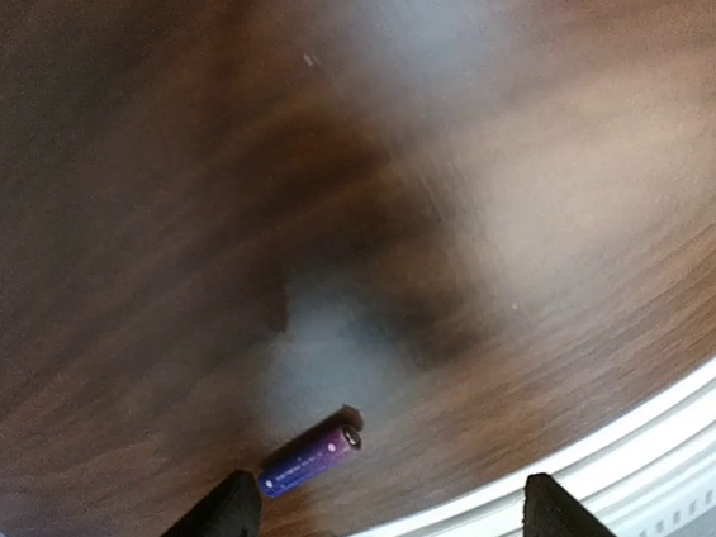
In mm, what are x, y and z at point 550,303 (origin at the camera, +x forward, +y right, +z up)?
(115, 56, -10)

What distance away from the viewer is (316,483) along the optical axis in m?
0.146

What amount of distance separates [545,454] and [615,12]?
0.489ft

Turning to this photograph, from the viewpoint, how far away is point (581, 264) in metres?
0.110

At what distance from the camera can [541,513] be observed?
7.6 cm

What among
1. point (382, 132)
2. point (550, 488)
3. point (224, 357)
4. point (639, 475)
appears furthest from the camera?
point (639, 475)

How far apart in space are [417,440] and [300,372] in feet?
0.154

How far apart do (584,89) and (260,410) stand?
0.136 metres

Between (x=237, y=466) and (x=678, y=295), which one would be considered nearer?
(x=678, y=295)

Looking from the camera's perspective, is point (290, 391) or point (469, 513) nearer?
point (290, 391)

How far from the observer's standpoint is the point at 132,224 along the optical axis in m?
0.110

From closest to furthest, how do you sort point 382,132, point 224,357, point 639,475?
point 382,132, point 224,357, point 639,475

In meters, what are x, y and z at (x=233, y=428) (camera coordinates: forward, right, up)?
(0.137, -0.044, -0.055)

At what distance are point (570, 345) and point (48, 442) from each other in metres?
0.217

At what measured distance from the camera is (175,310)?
0.393 feet

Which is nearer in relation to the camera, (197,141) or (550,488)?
(550,488)

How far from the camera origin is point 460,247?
110 millimetres

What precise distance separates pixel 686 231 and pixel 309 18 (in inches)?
4.88

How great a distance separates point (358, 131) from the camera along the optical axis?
0.326ft

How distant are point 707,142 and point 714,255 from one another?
0.039 metres

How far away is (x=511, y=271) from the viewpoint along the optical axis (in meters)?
0.112

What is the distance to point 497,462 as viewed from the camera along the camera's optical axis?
141 mm

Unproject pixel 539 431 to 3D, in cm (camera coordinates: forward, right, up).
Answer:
(13.5, 6.4, -5.8)
